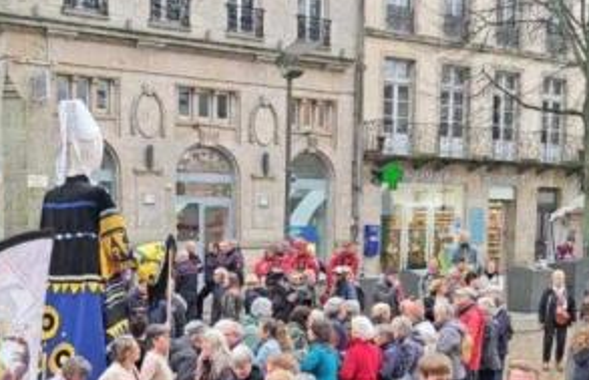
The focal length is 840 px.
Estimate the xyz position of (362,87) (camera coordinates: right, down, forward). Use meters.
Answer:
(2.08, -3.12, 26.27)

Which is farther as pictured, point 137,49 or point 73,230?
point 137,49

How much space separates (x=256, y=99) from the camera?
24439 millimetres

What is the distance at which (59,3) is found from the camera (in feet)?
68.8

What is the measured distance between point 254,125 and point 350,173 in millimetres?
3741

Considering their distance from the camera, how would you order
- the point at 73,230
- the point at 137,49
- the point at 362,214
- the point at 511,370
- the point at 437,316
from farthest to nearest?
the point at 362,214 > the point at 137,49 > the point at 437,316 > the point at 73,230 > the point at 511,370

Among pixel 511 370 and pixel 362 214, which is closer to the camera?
pixel 511 370

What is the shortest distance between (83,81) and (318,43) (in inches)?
299

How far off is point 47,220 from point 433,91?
21073mm

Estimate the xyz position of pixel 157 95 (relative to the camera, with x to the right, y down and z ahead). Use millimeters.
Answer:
(-3644, -2495, 22522)

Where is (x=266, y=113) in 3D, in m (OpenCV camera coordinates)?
(-0.83, -2.19, 24.63)

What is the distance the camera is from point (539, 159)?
3006 centimetres

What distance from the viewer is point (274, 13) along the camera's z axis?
24823mm

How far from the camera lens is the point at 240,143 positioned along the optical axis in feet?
79.3

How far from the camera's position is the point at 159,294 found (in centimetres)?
1201

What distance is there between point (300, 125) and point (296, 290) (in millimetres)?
12945

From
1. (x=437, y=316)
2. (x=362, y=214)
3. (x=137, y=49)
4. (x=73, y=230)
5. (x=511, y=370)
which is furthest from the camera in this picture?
(x=362, y=214)

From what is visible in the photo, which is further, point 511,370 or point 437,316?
point 437,316

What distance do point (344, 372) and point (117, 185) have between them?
49.7ft

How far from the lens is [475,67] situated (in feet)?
94.0

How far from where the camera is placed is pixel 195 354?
25.8ft

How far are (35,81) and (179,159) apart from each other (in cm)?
442

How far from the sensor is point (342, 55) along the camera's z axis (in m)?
26.1
